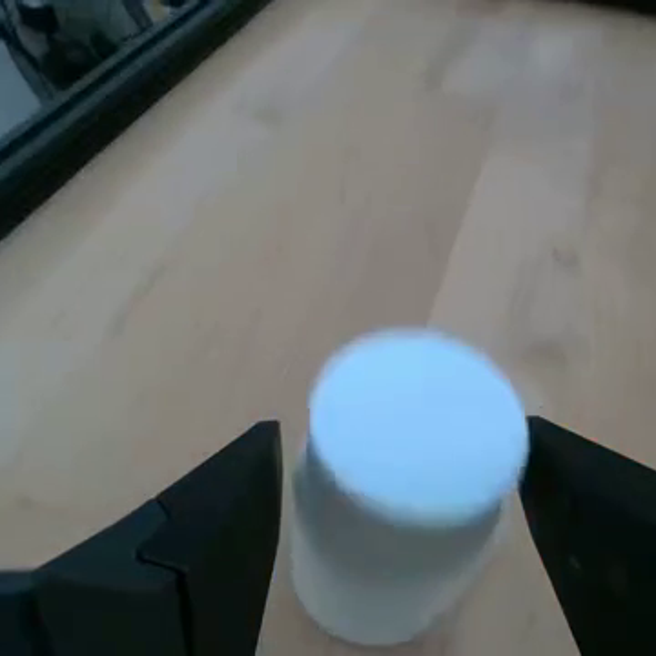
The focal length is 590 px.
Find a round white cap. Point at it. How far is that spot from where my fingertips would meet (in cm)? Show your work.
Where the fingertips would meet: pixel (395, 437), depth ≈ 11.0 cm
Round white cap: pixel (418, 416), depth ≈ 9.0 cm
Ahead = object depth - fingertip depth = 9.0 - 11.0 = -2.0 cm
Right of the fingertips ≈ 0.2 cm
Down from the fingertips ≈ -0.6 cm
Straight-line distance = √(ahead² + right² + down²) = √((-2.0)² + 0.2² + (-0.6)²) = 2.1 cm
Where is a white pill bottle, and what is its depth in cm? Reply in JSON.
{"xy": [405, 474], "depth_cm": 8.4}
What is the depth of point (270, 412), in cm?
17.6
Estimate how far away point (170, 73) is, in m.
0.294
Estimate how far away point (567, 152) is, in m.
0.275
